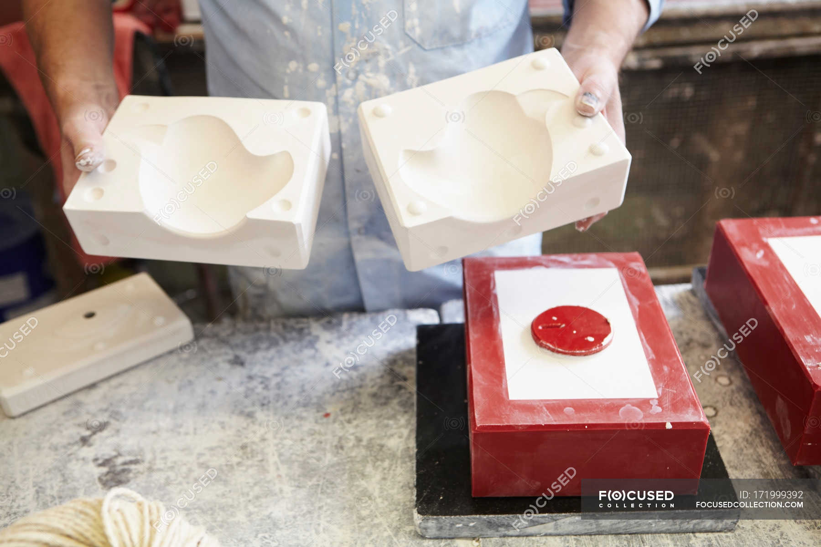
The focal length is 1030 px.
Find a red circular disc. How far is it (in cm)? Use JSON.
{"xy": [571, 330], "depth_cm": 80.1}
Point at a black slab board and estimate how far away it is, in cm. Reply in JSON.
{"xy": [455, 466], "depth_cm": 80.8}
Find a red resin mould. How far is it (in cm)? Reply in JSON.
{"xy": [576, 422], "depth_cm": 73.9}
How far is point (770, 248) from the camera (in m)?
0.878
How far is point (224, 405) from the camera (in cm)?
89.9
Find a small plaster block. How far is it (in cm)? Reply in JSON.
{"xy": [489, 157], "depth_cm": 86.7}
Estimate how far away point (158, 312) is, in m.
0.971
